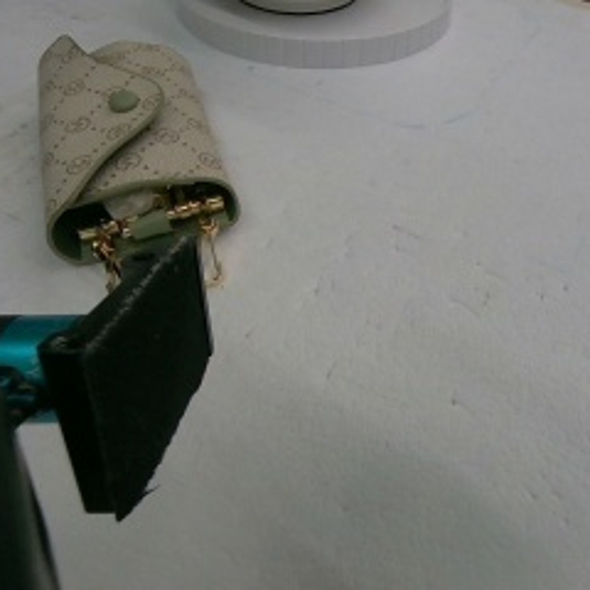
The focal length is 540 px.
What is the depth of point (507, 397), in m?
0.158
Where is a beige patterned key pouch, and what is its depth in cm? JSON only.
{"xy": [133, 178], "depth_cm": 17.2}
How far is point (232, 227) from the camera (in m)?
0.196
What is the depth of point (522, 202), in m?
0.217
